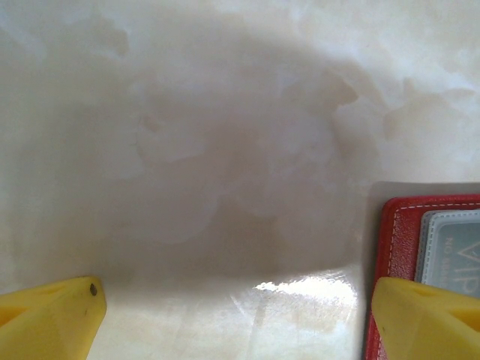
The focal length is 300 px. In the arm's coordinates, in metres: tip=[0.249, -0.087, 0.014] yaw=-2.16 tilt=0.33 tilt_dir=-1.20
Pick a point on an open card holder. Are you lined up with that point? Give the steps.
Open card holder: at (397, 247)
Spot straight below the gripper: (234, 281)
Gap right in the image ~ 0.056 m
Gap up in the image ~ 0.010 m
Image right, in the arm's axes = (cos(yaw), sin(yaw)) = (cos(-2.16), sin(-2.16)) = (-0.556, -0.831)
Image up, in the arm's axes = (-sin(yaw), cos(yaw)) = (0.831, -0.556)
Move = gap right * image right + gap up * image up = 0.056 * (-0.556, -0.831) + 0.010 * (0.831, -0.556) = (-0.023, -0.052) m
New position = tip + move = (0.249, -0.087) + (-0.023, -0.052) = (0.226, -0.139) m
Distance to move = sqrt((-0.023)**2 + (-0.052)**2) = 0.057 m
Lined up (within 0.02 m)? 0.057 >= 0.02, so no
